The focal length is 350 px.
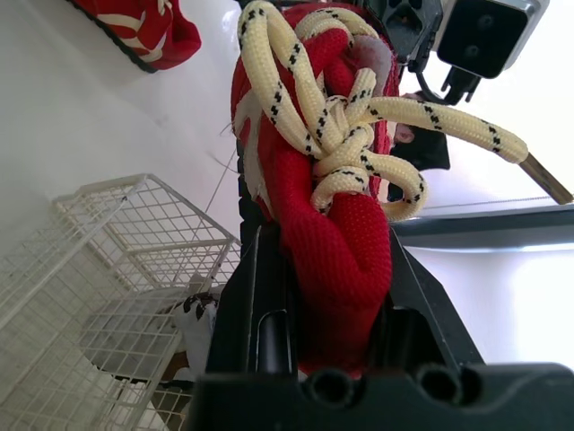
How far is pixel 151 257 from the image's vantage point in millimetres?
322

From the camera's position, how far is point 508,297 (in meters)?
0.895

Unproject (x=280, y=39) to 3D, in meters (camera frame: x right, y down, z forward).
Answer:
(-0.002, -0.033, 0.065)

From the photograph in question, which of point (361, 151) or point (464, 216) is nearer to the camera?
point (361, 151)

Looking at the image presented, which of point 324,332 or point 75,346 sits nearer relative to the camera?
point 324,332

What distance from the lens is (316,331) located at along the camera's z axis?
6.5 cm

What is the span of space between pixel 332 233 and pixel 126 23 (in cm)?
35.2

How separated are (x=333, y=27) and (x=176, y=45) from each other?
33.6cm

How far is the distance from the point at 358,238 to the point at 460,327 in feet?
0.073

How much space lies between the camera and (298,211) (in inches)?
2.52

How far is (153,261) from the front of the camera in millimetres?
327

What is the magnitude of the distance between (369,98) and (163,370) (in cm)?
17.5

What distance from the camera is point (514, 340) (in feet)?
2.747

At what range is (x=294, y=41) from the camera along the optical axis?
0.215 feet

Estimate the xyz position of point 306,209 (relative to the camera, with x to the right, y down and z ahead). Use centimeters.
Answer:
(0.3, -0.1, 6.4)

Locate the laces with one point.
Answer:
[332,116]

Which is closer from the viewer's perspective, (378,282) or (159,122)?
(378,282)

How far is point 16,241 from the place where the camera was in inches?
10.10
